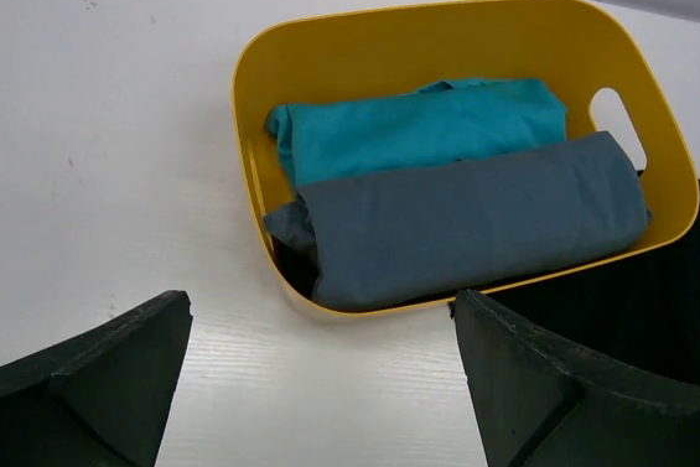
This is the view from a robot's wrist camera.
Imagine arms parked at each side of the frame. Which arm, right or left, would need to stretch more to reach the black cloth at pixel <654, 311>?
left
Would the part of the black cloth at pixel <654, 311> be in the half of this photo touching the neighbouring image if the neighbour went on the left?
no
